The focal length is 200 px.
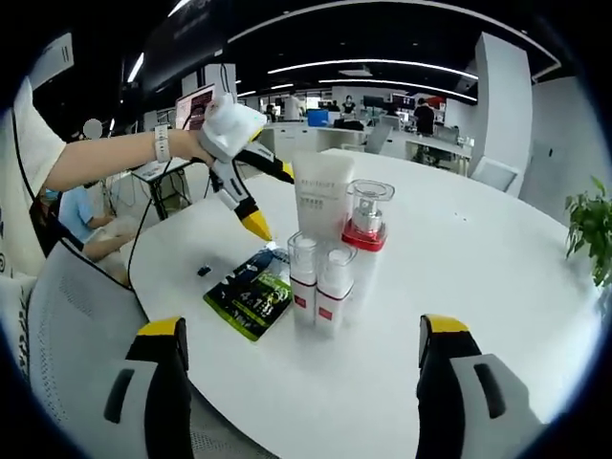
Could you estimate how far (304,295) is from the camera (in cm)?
19.2

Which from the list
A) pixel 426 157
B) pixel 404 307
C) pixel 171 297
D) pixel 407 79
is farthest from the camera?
pixel 407 79

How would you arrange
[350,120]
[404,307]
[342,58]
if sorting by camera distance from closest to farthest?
[404,307], [350,120], [342,58]

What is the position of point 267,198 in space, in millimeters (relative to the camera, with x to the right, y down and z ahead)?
(-98, -88, 545)

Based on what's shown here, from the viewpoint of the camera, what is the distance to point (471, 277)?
0.257m

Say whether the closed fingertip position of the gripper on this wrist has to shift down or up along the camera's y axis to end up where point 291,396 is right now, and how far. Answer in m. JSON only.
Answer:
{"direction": "down", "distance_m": 0.110}

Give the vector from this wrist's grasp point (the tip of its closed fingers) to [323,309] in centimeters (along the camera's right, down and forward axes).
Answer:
(0.9, 2.0, 5.6)

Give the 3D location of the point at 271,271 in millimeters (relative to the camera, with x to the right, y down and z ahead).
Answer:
(-49, 63, 307)

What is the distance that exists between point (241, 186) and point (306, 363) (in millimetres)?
233

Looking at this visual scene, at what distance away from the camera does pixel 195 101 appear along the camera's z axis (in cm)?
56.4

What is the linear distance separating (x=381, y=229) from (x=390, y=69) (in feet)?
19.080

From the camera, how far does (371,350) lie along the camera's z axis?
7.54 inches

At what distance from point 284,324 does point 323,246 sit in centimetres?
12.5

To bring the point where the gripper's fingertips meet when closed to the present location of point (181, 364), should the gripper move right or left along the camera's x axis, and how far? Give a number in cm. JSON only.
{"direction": "left", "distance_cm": 6.4}

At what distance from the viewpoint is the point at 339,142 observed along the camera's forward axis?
2.724 metres

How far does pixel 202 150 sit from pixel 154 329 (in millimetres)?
238

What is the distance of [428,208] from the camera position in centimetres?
47.0

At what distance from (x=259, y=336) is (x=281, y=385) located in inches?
2.69

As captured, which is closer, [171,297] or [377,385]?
[377,385]

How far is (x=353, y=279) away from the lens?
172 millimetres

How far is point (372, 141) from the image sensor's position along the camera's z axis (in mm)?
1927

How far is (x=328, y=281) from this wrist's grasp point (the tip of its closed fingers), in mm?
39

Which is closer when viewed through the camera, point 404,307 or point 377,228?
point 377,228

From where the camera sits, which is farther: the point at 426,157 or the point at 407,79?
the point at 407,79

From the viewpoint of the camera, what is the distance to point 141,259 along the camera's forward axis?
332mm

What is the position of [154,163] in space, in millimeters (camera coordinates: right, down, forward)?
(-547, -246, 570)

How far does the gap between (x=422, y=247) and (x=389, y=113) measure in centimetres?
491.4
